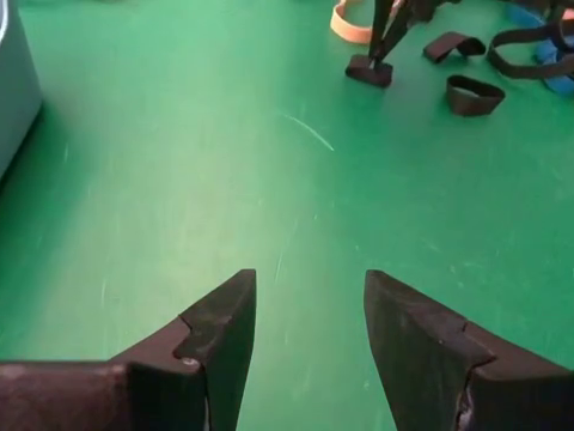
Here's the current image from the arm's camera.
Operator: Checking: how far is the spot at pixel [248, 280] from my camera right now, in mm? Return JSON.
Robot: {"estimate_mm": 92}
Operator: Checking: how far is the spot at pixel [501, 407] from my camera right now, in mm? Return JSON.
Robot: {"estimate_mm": 52}
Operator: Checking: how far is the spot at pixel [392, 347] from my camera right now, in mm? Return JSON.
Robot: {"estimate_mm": 88}
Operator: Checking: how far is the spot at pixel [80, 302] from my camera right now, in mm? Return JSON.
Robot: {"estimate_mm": 213}
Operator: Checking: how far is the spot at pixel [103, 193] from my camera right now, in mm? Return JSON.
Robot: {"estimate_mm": 252}
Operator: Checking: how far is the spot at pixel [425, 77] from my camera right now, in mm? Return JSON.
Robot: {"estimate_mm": 363}
